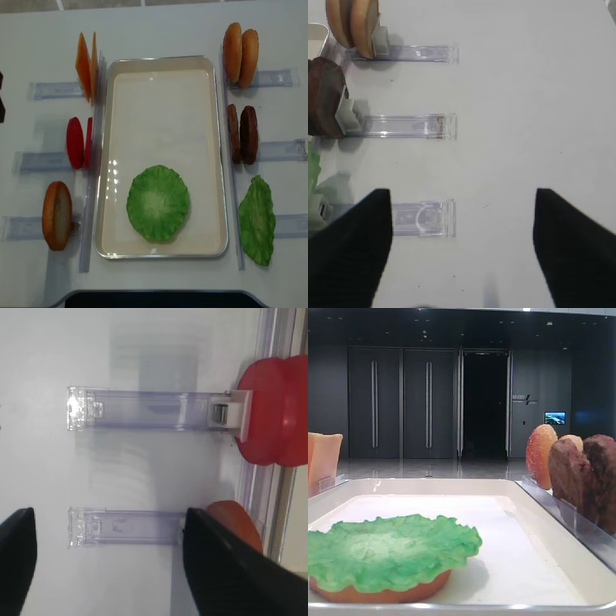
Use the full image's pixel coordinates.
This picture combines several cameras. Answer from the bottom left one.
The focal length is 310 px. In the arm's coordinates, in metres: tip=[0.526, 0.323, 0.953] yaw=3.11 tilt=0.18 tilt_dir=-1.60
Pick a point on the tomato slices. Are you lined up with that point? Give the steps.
Tomato slices: pixel (274, 411)
Where the gripper would land: (107, 442)
Error right in the image ~ 0.113 m
Error up in the image ~ 0.034 m
Image right, in the arm's axes = (cos(yaw), sin(yaw)) = (cos(3.11), sin(3.11)) = (-1.000, 0.032)
Image up, in the arm's axes = (-sin(yaw), cos(yaw)) = (-0.032, -1.000)
Move = error right * image right + error up * image up = 0.113 * (-1.000, 0.032) + 0.034 * (-0.032, -1.000) = (-0.114, -0.030) m
New position = tip + move = (0.526, 0.323) + (-0.114, -0.030) = (0.412, 0.293) m
Length of the move = sqrt((-0.114)**2 + (-0.030)**2) = 0.118 m
Lined up (within 0.02 m)? 0.118 >= 0.02, so no
